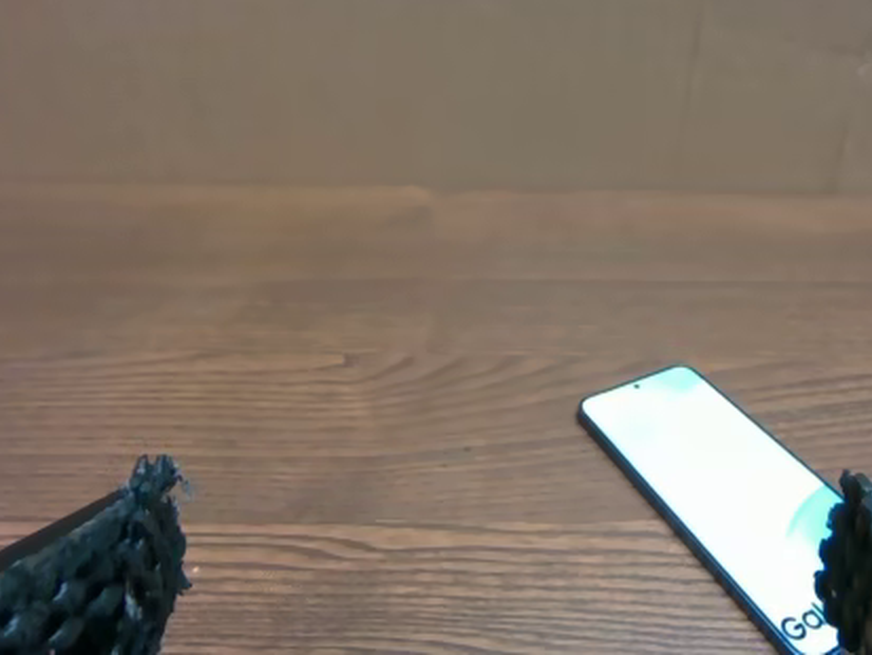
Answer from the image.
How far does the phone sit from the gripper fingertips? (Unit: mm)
242 mm.

